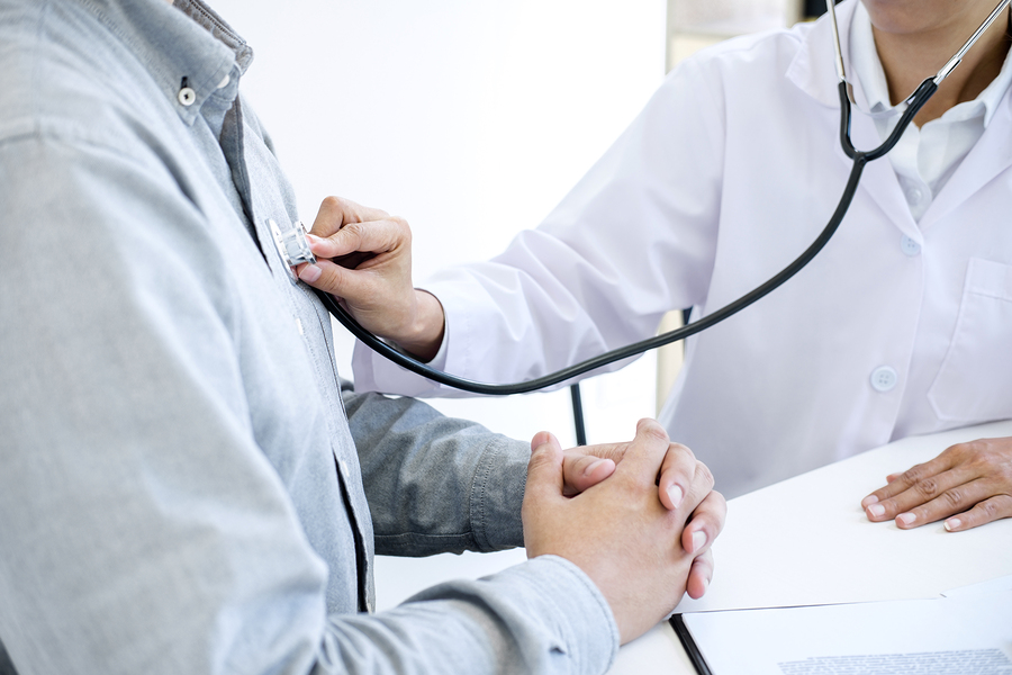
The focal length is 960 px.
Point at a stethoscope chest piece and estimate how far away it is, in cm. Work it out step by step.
Location: (291, 245)
Edges: (271, 218), (297, 279)
Size in the image = √((297 - 271)² + (279 - 218)²) = 66 px
True size ≈ 4.3 cm
Depth = focal length · true size / size in the image = 960 · 4.3 / 66 = 62.5 cm
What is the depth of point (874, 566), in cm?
63.9
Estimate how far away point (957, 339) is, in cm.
90.9
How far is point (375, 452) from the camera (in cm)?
77.8
